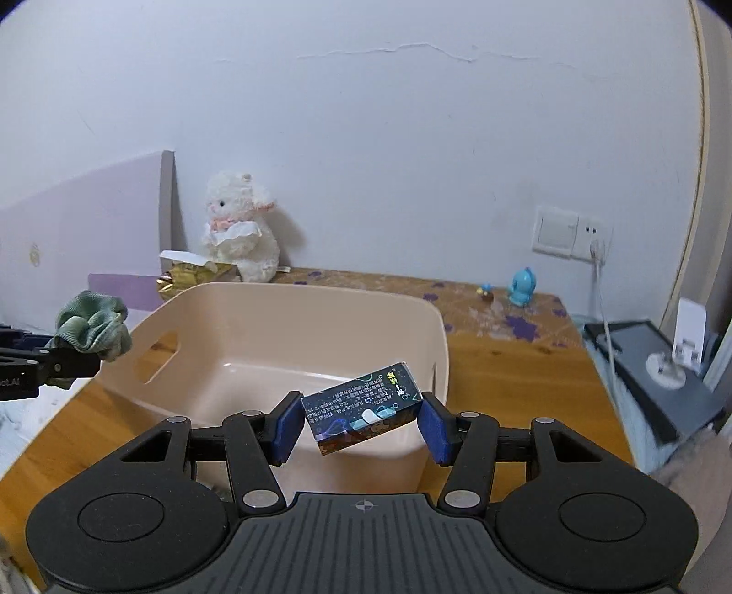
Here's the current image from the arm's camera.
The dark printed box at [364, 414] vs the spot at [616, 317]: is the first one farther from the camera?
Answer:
no
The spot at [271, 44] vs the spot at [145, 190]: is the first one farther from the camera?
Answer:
no
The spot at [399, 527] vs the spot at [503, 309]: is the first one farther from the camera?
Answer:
no
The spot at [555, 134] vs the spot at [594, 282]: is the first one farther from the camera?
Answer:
no
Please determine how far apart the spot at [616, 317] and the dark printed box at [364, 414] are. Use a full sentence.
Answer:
The 3D distance between the spot at [616, 317] and the dark printed box at [364, 414] comes to 0.755 metres.
